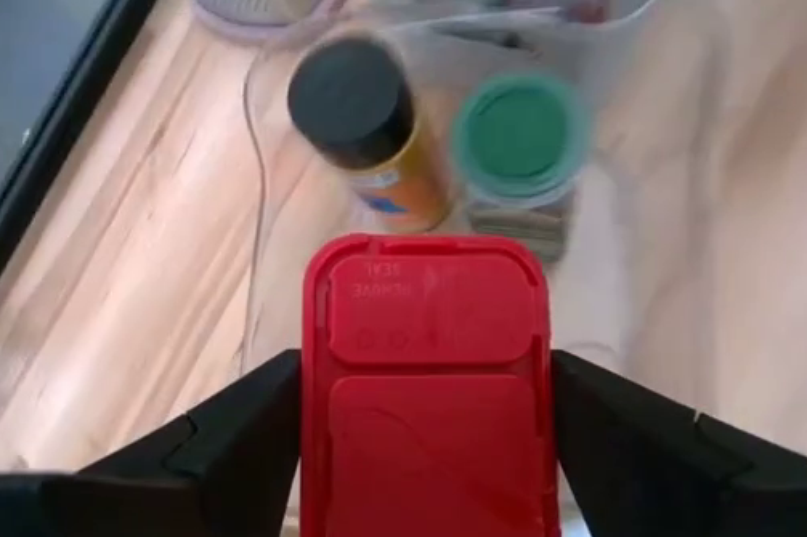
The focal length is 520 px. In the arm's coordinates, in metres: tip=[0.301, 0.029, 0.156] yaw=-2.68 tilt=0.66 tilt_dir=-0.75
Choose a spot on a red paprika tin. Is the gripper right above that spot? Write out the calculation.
Red paprika tin: at (425, 395)
Going straight down, the gripper lands at: (427, 377)
Error right in the image ~ 0.002 m
Error up in the image ~ -0.004 m
Image right, in the arm's axes = (cos(yaw), sin(yaw)) = (cos(-2.68), sin(-2.68)) = (-0.895, -0.445)
Image up, in the arm's axes = (-sin(yaw), cos(yaw)) = (0.445, -0.895)
Move = error right * image right + error up * image up = 0.002 * (-0.895, -0.445) + (-0.004) * (0.445, -0.895) = (-0.004, 0.003) m
New position = tip + move = (0.301, 0.029) + (-0.004, 0.003) = (0.297, 0.032) m
Length of the move = sqrt((-0.004)**2 + 0.003**2) = 0.005 m
Lined up (within 0.02 m)? 0.005 < 0.02, so yes
